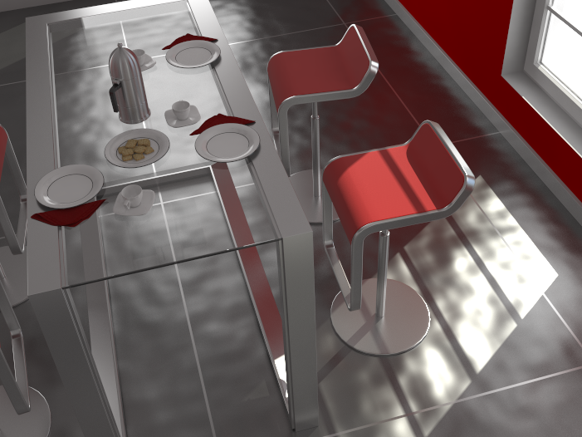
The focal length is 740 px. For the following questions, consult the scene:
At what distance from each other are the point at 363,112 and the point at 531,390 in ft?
6.47

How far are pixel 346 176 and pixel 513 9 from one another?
1.63m

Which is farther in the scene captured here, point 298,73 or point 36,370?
point 298,73

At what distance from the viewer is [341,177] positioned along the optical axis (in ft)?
8.87

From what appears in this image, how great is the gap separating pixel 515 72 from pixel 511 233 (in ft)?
3.28

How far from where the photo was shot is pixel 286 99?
311cm

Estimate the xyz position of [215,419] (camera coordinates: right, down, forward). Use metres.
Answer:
(-0.29, 0.76, 2.82)

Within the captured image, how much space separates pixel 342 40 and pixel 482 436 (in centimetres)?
180

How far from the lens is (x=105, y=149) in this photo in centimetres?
241

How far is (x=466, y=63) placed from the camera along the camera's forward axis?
14.2 feet

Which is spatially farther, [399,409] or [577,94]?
[577,94]

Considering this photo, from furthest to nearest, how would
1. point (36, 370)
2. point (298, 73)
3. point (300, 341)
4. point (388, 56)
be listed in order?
1. point (388, 56)
2. point (298, 73)
3. point (36, 370)
4. point (300, 341)

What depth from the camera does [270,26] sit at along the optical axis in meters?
5.11

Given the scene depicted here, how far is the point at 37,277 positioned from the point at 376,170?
1268mm

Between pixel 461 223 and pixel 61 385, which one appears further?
pixel 461 223

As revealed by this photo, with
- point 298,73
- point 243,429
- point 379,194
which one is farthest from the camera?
point 298,73

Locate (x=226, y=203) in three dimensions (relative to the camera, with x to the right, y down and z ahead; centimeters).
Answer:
(-19, -4, 221)

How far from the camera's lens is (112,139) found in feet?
8.06

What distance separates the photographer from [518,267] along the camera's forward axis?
131 inches

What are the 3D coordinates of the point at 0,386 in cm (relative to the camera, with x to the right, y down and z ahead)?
(-116, 67, 295)

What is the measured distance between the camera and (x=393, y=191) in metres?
2.62

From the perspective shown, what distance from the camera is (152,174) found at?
2.33m

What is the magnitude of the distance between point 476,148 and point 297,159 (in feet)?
3.18
